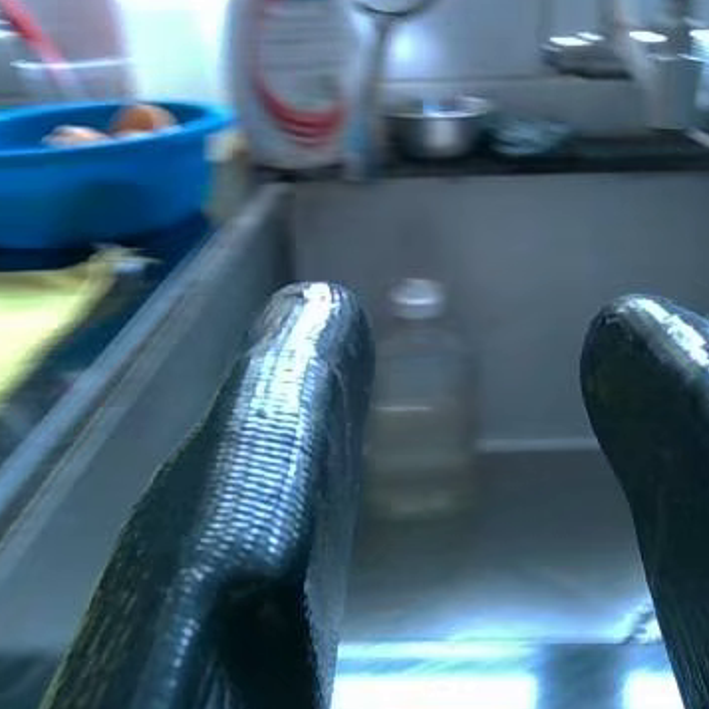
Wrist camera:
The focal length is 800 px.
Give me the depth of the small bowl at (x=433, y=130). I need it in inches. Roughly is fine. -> 21 inches
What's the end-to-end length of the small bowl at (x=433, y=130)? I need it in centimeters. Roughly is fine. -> 7 centimeters
